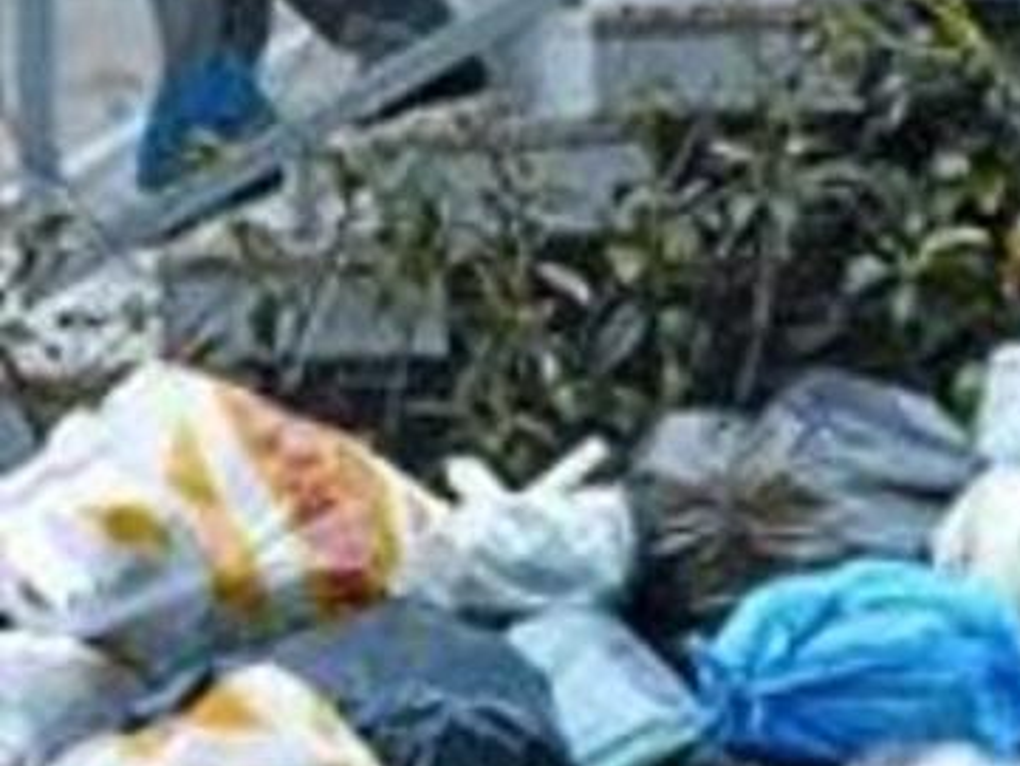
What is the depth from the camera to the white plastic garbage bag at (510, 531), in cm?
573.0
